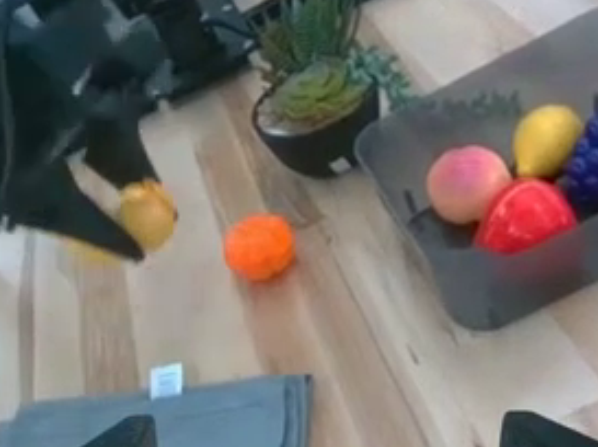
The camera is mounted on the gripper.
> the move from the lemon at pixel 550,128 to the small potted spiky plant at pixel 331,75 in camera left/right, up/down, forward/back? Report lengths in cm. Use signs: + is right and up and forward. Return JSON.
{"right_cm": -13.3, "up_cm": 5.9, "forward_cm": 7.5}
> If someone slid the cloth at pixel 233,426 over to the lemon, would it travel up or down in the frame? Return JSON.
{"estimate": "up"}
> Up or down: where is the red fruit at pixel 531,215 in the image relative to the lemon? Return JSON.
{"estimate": "down"}
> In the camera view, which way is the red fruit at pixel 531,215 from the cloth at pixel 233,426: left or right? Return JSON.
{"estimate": "right"}
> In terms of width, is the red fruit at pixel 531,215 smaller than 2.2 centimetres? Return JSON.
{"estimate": false}
